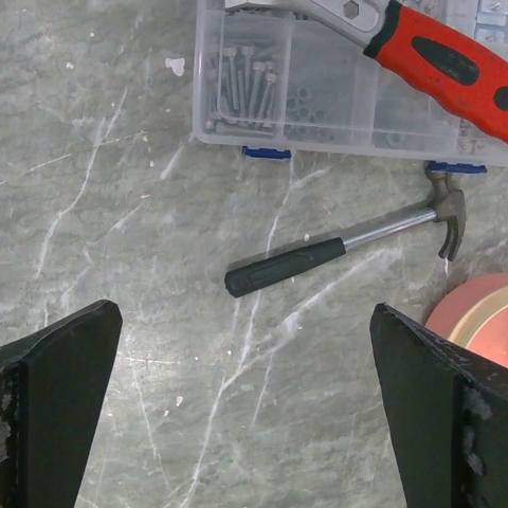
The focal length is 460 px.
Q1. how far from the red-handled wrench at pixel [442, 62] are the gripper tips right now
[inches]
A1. 7.0 in

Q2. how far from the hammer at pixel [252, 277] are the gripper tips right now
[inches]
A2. 5.8 in

